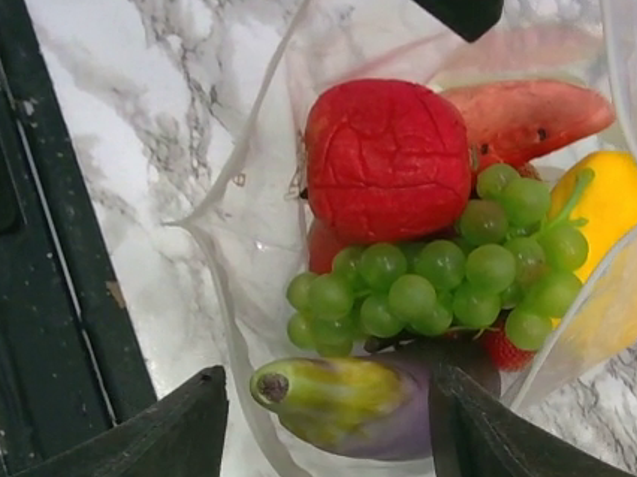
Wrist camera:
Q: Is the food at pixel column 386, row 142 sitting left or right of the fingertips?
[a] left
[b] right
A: b
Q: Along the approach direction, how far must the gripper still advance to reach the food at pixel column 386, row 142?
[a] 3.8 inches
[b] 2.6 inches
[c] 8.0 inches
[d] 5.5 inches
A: a
